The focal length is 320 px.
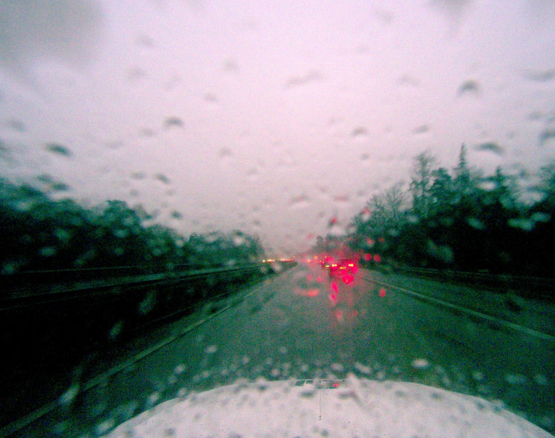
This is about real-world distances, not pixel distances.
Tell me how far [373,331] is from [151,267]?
22.6 feet

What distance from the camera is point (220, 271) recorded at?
18.1 metres

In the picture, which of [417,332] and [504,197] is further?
[504,197]

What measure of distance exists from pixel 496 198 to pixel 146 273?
189ft

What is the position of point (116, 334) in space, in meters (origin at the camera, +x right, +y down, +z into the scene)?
(-3.13, 2.26, 6.50)

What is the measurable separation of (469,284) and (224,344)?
1544 cm

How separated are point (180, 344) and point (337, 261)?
18.3 meters

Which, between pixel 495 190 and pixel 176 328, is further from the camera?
pixel 495 190

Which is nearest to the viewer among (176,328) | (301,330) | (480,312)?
(301,330)

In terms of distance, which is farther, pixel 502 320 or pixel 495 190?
pixel 495 190

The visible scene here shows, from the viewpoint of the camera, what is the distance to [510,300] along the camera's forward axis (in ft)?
38.6

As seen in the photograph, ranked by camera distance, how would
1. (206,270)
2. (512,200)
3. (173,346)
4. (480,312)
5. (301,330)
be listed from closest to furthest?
(173,346), (301,330), (480,312), (206,270), (512,200)

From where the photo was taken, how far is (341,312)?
28.1ft

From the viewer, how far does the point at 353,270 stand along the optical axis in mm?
22740

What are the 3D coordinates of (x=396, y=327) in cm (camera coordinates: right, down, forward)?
(257, 230, 647)

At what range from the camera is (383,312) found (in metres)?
8.42

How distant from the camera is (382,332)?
20.2 feet

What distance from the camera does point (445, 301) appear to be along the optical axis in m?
10.2

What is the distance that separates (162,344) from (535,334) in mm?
7121

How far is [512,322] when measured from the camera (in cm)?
660

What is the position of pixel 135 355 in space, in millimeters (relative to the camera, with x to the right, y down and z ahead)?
(-2289, 2198, 5331)

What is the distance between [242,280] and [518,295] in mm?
14162

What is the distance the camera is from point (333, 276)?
22.8 meters
